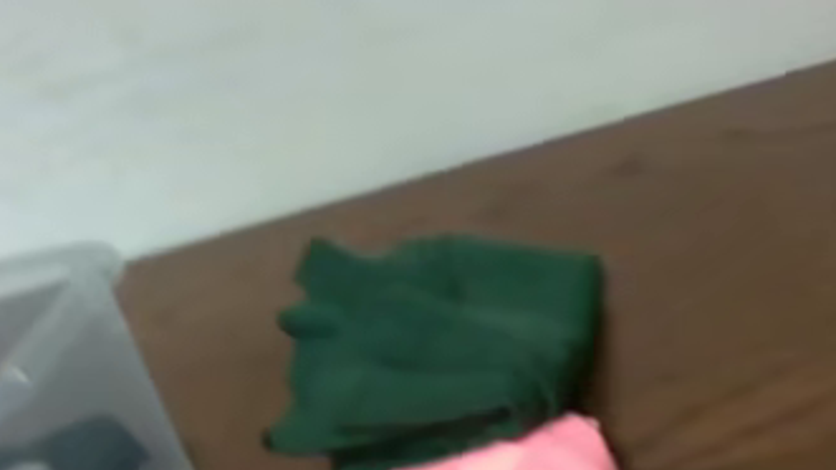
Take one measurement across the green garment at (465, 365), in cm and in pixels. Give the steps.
Actual span ≈ 13.0 cm
Endpoints: (296, 344), (581, 380)
Span in pixels = √((581 − 296)² + (380 − 344)²) = 287 px
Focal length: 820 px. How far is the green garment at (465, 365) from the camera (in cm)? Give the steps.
Depth = focal length × actual span ÷ span in pixels = 820 × 13.0 ÷ 287 = 37.1 cm
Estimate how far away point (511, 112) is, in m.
0.621
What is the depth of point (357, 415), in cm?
33.4
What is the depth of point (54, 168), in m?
0.650
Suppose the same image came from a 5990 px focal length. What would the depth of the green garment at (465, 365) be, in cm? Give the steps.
Depth = focal length × actual span ÷ span in pixels = 5990 × 13.0 ÷ 287 = 271.3 cm
